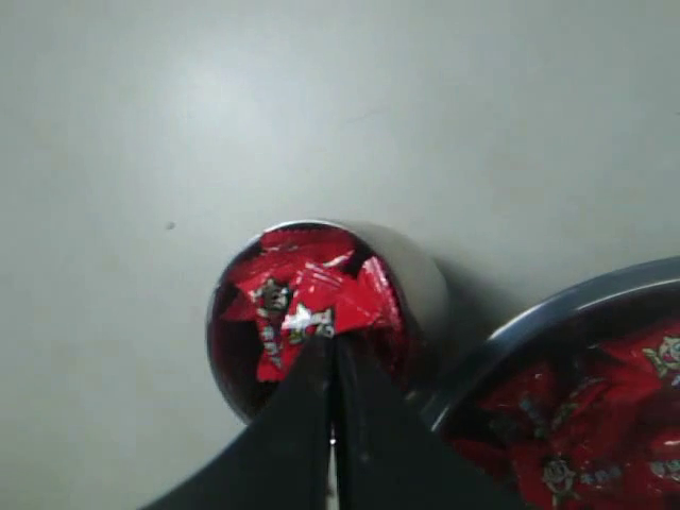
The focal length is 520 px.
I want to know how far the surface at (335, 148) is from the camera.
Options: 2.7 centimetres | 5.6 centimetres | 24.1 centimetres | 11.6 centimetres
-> 24.1 centimetres
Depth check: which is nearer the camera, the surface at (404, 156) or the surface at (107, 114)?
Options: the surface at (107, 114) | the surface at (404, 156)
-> the surface at (404, 156)
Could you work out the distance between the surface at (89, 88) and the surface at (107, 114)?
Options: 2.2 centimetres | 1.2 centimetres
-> 2.2 centimetres
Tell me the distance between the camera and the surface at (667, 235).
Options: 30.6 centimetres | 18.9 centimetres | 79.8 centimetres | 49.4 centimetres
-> 18.9 centimetres
